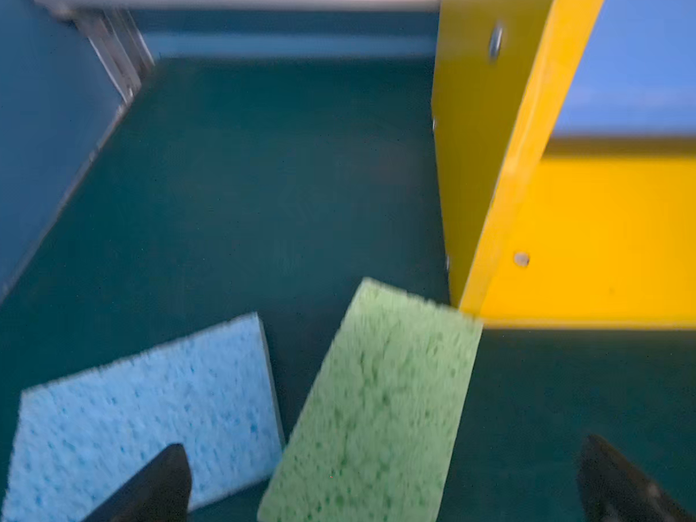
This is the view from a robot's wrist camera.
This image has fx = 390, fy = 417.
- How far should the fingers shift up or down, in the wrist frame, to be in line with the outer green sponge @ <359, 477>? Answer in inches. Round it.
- Just 3 inches down.
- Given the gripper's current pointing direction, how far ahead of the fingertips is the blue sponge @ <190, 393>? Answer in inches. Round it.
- It's 3 inches.
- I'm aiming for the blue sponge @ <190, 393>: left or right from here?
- Pretty sure it's left.
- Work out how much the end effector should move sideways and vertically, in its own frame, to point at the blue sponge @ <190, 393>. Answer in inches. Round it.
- You'd move 4 inches left and 3 inches down.
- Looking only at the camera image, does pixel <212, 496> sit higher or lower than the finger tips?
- Pixel <212, 496> is lower in the camera image.
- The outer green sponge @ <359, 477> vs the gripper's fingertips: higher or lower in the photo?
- In the photo, the outer green sponge @ <359, 477> appears lower than the gripper's fingertips.
